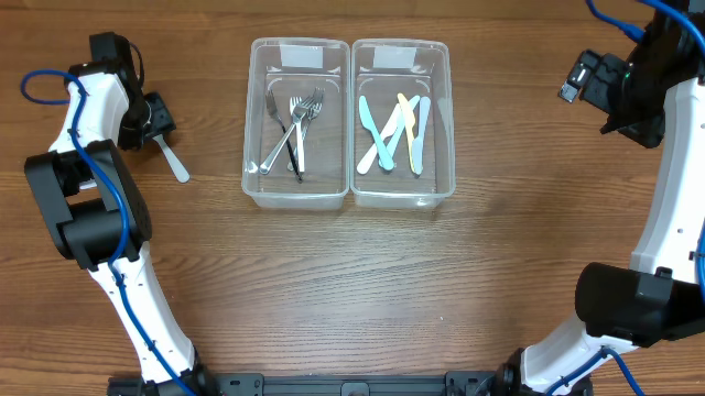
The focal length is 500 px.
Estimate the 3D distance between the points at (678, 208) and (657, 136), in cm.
23.8
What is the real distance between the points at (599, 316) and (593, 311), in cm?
1.5
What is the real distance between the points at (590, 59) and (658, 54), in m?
0.16
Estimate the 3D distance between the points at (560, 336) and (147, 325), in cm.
50.8
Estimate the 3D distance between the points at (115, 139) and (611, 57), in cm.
62.4
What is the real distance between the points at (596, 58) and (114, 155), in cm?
59.2
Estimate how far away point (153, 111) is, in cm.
87.6
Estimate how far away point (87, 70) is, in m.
0.69
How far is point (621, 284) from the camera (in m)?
0.46
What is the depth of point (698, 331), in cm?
46.7
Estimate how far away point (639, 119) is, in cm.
61.7
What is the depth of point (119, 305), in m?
0.60
